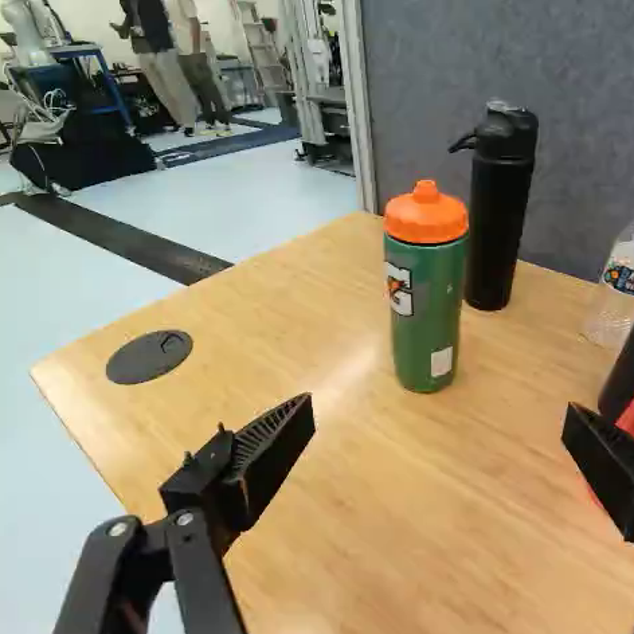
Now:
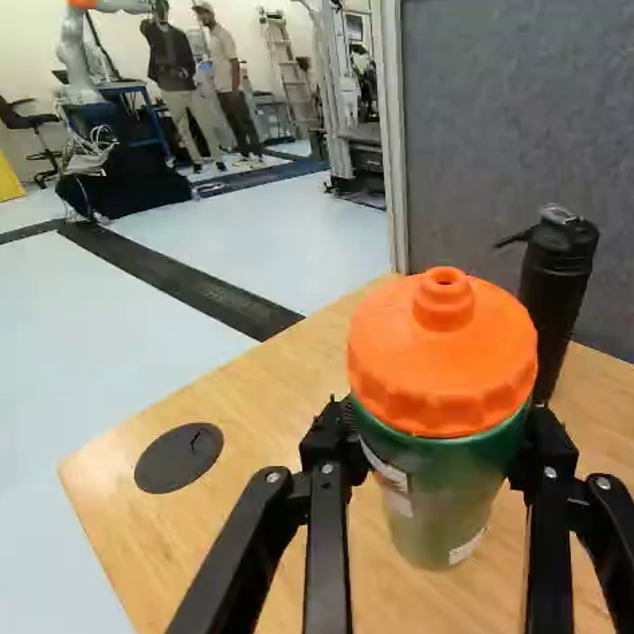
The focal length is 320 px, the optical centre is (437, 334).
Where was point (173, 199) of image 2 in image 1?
[136, 169]
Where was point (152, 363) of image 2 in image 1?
hidden
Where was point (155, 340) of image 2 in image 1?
[124, 307]
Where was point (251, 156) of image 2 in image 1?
[218, 124]
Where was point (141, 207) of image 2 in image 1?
[103, 178]
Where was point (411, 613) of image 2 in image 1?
[370, 459]
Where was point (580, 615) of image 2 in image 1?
[520, 456]
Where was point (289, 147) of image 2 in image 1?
[257, 114]
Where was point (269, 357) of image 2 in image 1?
[236, 279]
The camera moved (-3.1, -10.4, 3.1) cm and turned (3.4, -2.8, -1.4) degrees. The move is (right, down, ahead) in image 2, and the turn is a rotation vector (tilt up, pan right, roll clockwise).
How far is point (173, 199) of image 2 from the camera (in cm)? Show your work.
Match in image 1: (136, 169)
Lens distortion: too large to triangulate
Depth by eye ≈ 325.0 cm
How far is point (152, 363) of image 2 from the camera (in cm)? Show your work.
Match in image 1: hidden, so can't triangulate
Depth by eye ≈ 148.5 cm
